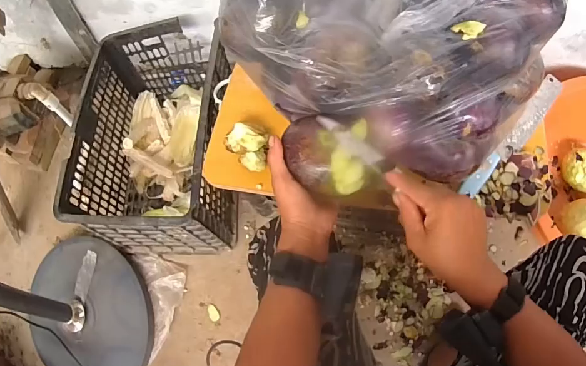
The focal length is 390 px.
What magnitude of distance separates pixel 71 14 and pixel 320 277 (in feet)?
3.360

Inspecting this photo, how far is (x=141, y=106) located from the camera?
1024 mm

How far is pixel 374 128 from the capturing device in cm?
44.7

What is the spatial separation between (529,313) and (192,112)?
861 mm

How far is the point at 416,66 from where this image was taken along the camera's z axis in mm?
386

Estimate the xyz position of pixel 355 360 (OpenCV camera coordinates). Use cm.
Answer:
(6.7, 21.5, 42.5)

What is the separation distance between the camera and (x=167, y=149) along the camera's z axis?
940 millimetres

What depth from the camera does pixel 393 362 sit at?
2.444 feet

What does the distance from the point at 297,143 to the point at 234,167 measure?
0.815 feet

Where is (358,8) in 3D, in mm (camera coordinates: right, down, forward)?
(74, -207, 421)

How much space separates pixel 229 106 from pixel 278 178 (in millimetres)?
323

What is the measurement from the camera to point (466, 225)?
33.4cm

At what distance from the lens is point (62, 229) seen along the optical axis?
0.965 metres

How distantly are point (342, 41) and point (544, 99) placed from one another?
45.8 cm

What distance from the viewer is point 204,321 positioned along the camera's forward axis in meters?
0.849

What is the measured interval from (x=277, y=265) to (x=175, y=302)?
1.851 ft

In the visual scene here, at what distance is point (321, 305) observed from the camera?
15.17 inches

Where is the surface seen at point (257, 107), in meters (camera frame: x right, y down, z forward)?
(-0.065, -0.133, 0.679)
